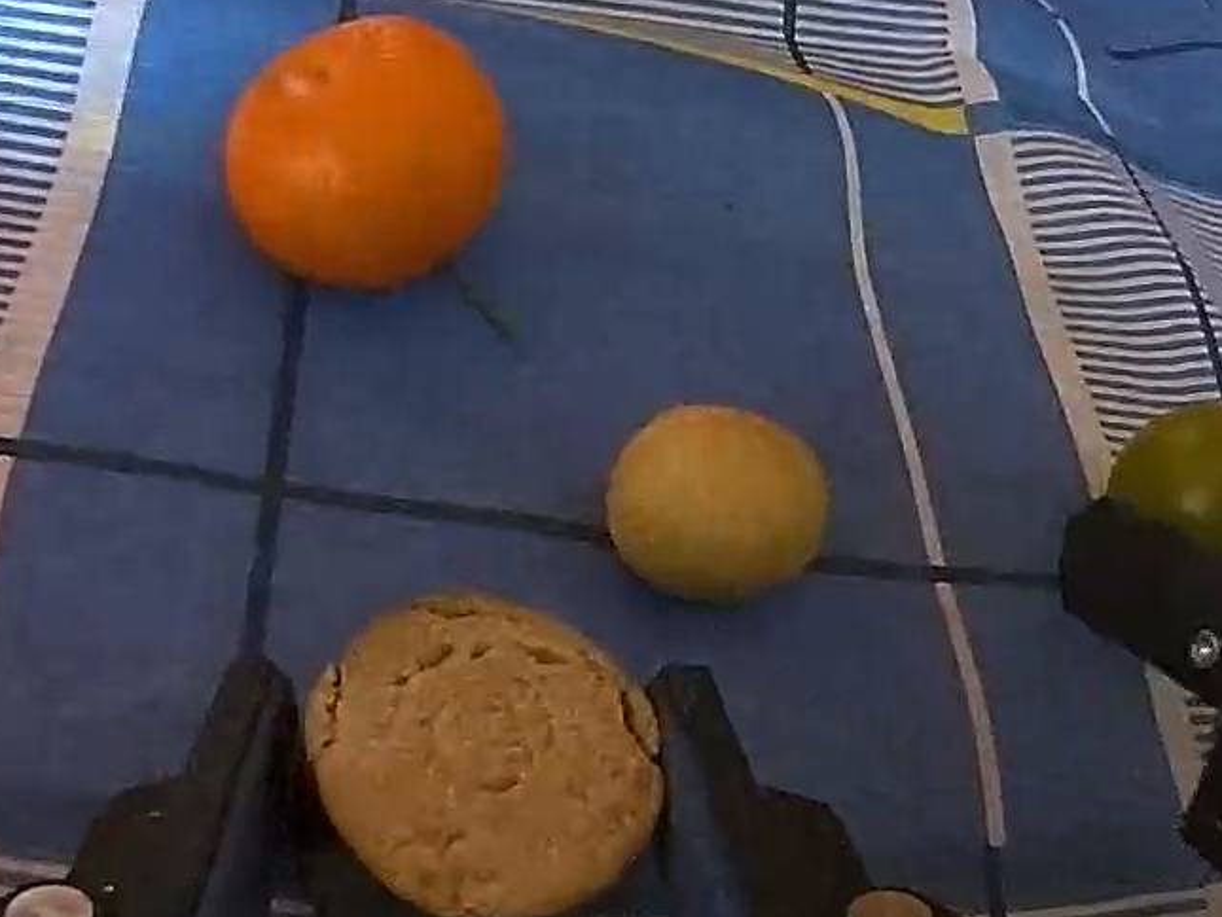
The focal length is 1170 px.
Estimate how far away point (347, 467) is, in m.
0.151
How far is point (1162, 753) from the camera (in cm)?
14.4
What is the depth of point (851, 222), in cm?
20.1
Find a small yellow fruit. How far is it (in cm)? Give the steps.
Pixel: (715, 501)
Edge pixels: (717, 404), (717, 603)
Apparent size = 603 - 404 = 199 px
Real size: about 2.5 cm
Depth = focal length * real size / apparent size = 1170 * 2.5 / 199 = 14.7 cm
